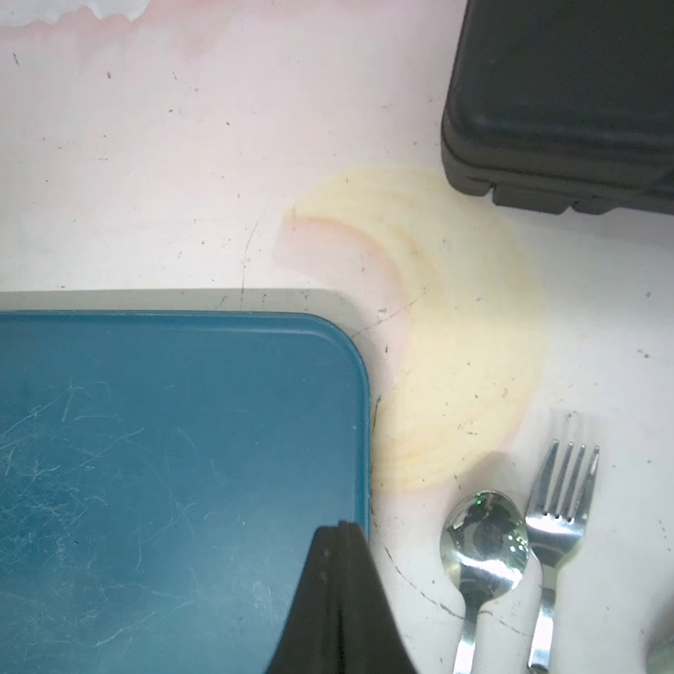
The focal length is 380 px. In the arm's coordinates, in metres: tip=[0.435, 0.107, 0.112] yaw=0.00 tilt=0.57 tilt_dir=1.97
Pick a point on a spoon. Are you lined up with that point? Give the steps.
Spoon: pixel (483, 537)
Where the gripper would land: (382, 453)
Gap right in the image ≈ 0.044 m
Gap up in the image ≈ -0.024 m
Image right, in the arm's axes = (cos(yaw), sin(yaw)) = (cos(0.00), sin(0.00)) = (1.000, 0.000)
Image up, in the arm's axes = (-sin(yaw), cos(yaw)) = (0.000, 1.000)
Move = gap right * image right + gap up * image up = 0.044 * (1.000, 0.000) + (-0.024) * (0.000, 1.000) = (0.044, -0.024) m
Target = tip + move = (0.435, 0.107) + (0.044, -0.024) = (0.479, 0.083) m
Length of the move = sqrt(0.044^2 + (-0.024)^2) = 0.050 m
Lined up (within 0.02 m)? 0.050 >= 0.02, so no
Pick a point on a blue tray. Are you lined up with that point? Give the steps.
Blue tray: pixel (142, 452)
Where the gripper would land: (382, 453)
Gap right in the image ≈ -0.138 m
Gap up in the image ≈ -0.008 m
Image right, in the arm's axes = (cos(yaw), sin(yaw)) = (cos(0.00), sin(0.00)) = (1.000, 0.000)
Image up, in the arm's axes = (-sin(yaw), cos(yaw)) = (0.000, 1.000)
Move = gap right * image right + gap up * image up = -0.138 * (1.000, 0.000) + (-0.008) * (0.000, 1.000) = (-0.138, -0.008) m
Target = tip + move = (0.435, 0.107) + (-0.138, -0.008) = (0.297, 0.099) m
Length of the move = sqrt((-0.138)^2 + (-0.008)^2) = 0.138 m
Lined up (within 0.02 m)? 0.138 >= 0.02, so no
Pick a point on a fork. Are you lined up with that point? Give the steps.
Fork: pixel (558, 513)
Where the gripper would land: (382, 453)
Gap right in the image ≈ 0.077 m
Gap up in the image ≈ -0.019 m
Image right, in the arm's axes = (cos(yaw), sin(yaw)) = (cos(0.00), sin(0.00)) = (1.000, 0.000)
Image up, in the arm's axes = (-sin(yaw), cos(yaw)) = (0.000, 1.000)
Move = gap right * image right + gap up * image up = 0.077 * (1.000, 0.000) + (-0.019) * (0.000, 1.000) = (0.077, -0.019) m
Target = tip + move = (0.435, 0.107) + (0.077, -0.019) = (0.512, 0.088) m
Length of the move = sqrt(0.077^2 + (-0.019)^2) = 0.079 m
Lined up (within 0.02 m)? 0.079 >= 0.02, so no
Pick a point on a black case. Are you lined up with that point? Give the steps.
Black case: pixel (584, 90)
Where the gripper would land: (382, 453)
Gap right in the image ≈ 0.068 m
Gap up in the image ≈ 0.118 m
Image right, in the arm's axes = (cos(yaw), sin(yaw)) = (cos(0.00), sin(0.00)) = (1.000, 0.000)
Image up, in the arm's axes = (-sin(yaw), cos(yaw)) = (0.000, 1.000)
Move = gap right * image right + gap up * image up = 0.068 * (1.000, 0.000) + 0.118 * (0.000, 1.000) = (0.068, 0.118) m
Target = tip + move = (0.435, 0.107) + (0.068, 0.118) = (0.503, 0.225) m
Length of the move = sqrt(0.068^2 + 0.118^2) = 0.136 m
Lined up (within 0.02 m)? 0.136 >= 0.02, so no
